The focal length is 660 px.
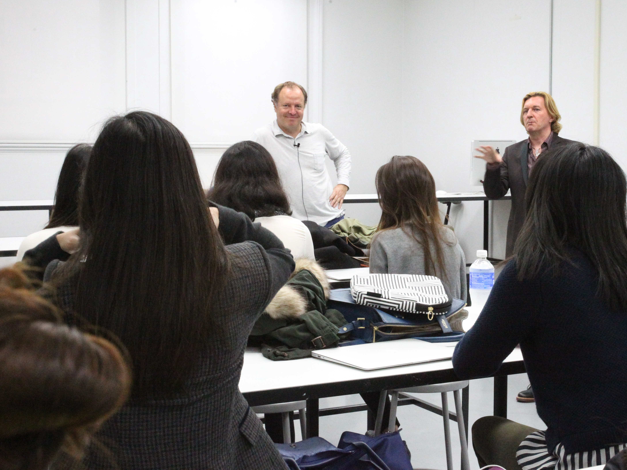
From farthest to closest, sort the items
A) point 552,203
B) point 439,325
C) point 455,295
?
1. point 455,295
2. point 439,325
3. point 552,203

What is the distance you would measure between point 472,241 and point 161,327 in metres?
6.34

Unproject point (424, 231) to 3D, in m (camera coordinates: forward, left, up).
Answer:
(2.49, -0.42, 0.01)

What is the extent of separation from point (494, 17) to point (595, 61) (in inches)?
59.3

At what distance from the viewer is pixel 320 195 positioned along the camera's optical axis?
16.1 ft

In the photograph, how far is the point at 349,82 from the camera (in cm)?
776

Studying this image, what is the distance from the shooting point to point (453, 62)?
23.7ft

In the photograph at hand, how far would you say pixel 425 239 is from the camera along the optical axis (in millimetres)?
2478

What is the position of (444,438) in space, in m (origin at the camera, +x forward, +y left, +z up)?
(2.98, -0.59, -0.92)

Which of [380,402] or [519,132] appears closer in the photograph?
[380,402]

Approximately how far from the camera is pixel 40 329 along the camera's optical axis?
1.21 ft

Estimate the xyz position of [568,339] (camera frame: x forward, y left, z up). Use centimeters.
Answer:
(142, -55, -23)

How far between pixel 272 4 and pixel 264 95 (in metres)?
0.99

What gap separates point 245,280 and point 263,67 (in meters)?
6.33

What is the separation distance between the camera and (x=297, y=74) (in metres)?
7.41

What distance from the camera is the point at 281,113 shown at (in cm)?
468

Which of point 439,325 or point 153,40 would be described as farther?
point 153,40

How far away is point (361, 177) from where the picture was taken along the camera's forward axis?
7946 millimetres

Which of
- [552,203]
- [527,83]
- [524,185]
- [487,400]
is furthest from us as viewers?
[527,83]

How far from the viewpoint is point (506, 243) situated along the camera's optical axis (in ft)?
15.4

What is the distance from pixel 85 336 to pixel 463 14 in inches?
286

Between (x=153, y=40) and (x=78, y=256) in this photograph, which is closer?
(x=78, y=256)

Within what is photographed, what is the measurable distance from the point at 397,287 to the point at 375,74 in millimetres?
6261
